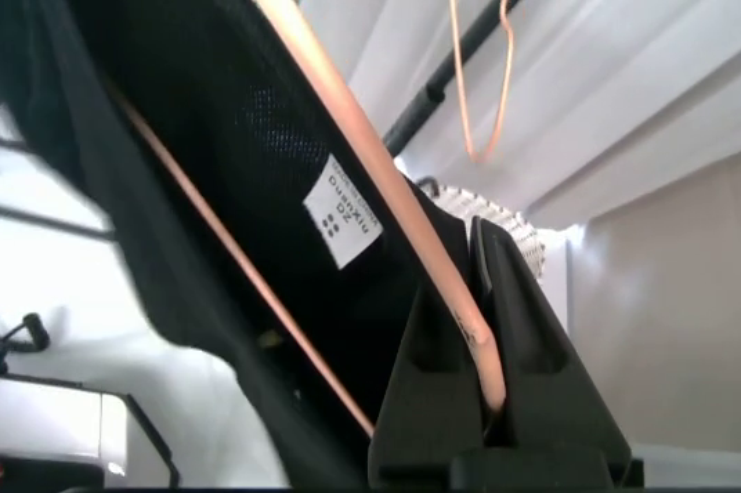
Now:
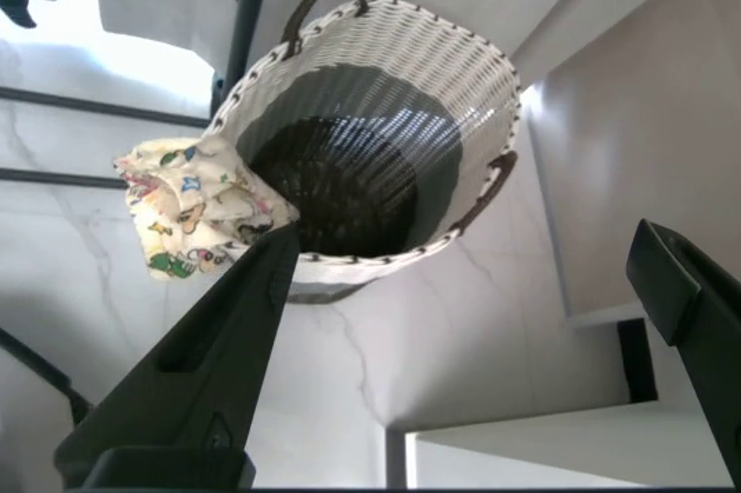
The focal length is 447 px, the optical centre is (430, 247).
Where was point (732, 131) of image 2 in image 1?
[736, 312]
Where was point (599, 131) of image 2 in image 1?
[625, 281]
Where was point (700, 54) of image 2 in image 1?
[717, 239]
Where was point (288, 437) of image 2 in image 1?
out of view
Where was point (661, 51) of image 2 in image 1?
[686, 227]
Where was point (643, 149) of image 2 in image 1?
[660, 307]
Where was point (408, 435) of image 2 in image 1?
out of view
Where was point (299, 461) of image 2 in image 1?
out of view
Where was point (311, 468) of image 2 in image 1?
out of view
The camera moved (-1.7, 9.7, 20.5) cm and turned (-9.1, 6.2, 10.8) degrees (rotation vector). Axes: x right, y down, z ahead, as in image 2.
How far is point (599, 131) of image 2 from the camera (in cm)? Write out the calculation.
Match in image 1: (625, 281)
Lens distortion: small
Corrected for the turn = (625, 281) rotated by (9.1, -6.2, -10.8) degrees = (567, 179)
Parallax in y = 179 − 131 = 48 px
Pixels from centre = 179 − 247 = -68 px
Depth = (focal length × move down − pixels from centre × move ahead) / parallax = (447 × 9.7 − (-68) × 20.5) / 48 = (4335.9 − (-1394)) / 48 = 5729.9 / 48 = 119.4 cm
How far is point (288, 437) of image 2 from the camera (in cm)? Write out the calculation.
Match in image 1: out of view, so can't triangulate
Depth ≈ 80.3 cm
